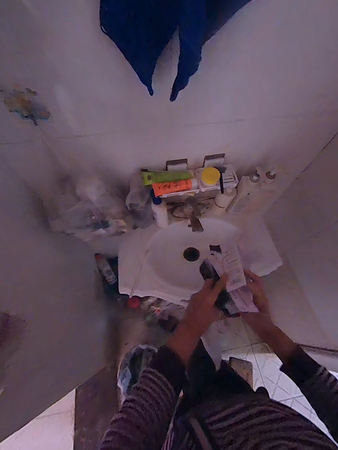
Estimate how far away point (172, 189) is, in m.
0.576
